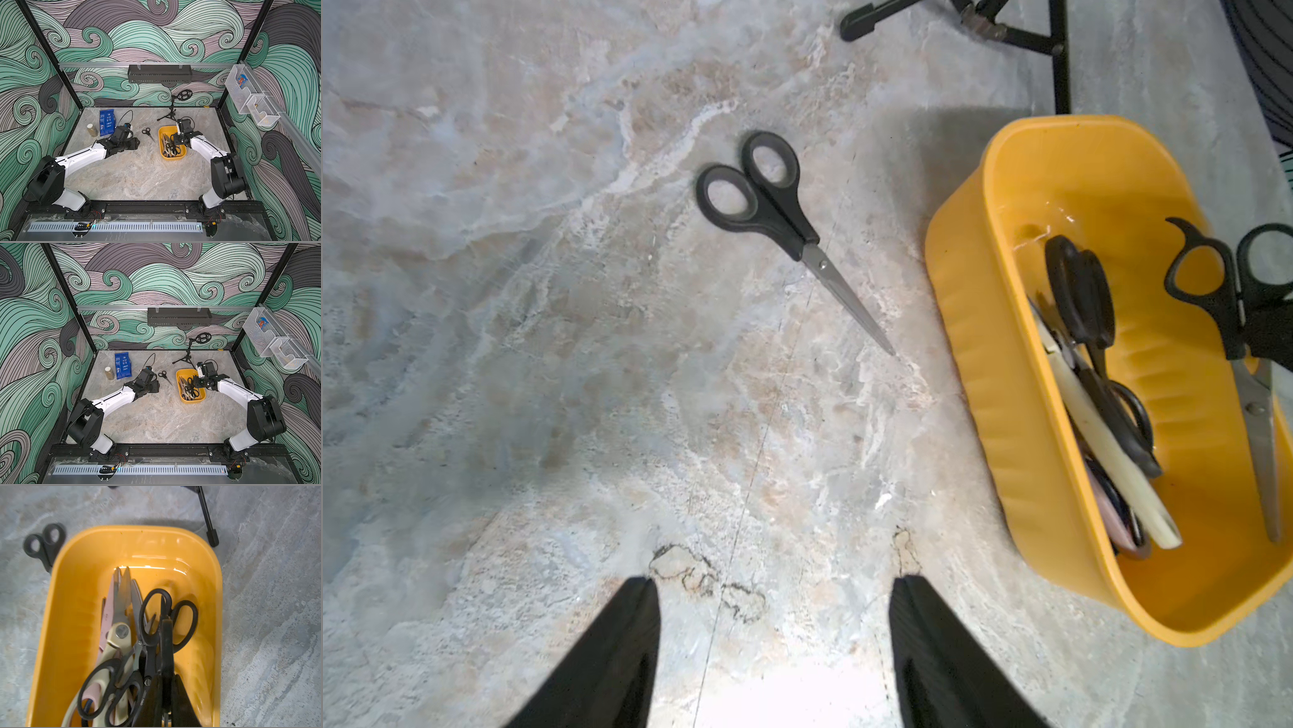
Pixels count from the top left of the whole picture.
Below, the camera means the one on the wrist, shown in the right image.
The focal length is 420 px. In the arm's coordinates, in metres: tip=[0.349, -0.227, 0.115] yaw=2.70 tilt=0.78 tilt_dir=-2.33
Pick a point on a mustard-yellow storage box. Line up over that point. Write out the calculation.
Mustard-yellow storage box: at (982, 364)
Spot straight below the gripper: (705, 537)
Error right in the picture: about 0.138 m
Error up in the picture: about 0.077 m
Picture right, in the arm's axes = (cos(yaw), sin(yaw)) = (cos(2.70), sin(2.70)) = (-0.904, 0.427)
Picture up, in the arm's axes = (-sin(yaw), cos(yaw)) = (-0.427, -0.904)
Move = error right * picture right + error up * picture up = 0.138 * (-0.904, 0.427) + 0.077 * (-0.427, -0.904) = (-0.158, -0.011) m
New position = tip + move = (0.349, -0.227) + (-0.158, -0.011) = (0.191, -0.238) m
Distance to move = sqrt((-0.158)^2 + (-0.011)^2) = 0.158 m
Lined up already (within 0.02 m)? 0.158 >= 0.02, so no
